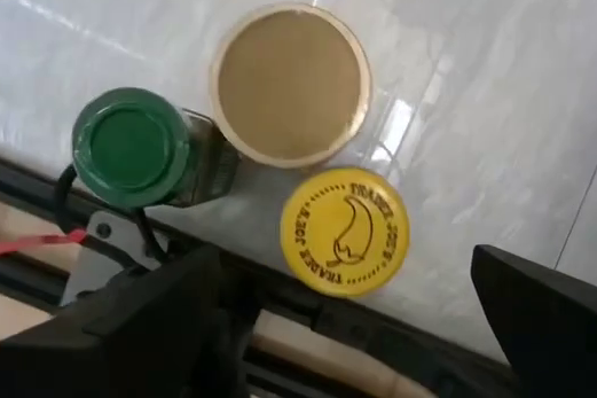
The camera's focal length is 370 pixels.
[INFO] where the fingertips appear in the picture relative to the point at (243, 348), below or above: Above.
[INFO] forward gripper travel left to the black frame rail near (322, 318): 9 cm.
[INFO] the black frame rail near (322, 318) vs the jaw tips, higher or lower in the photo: Lower.
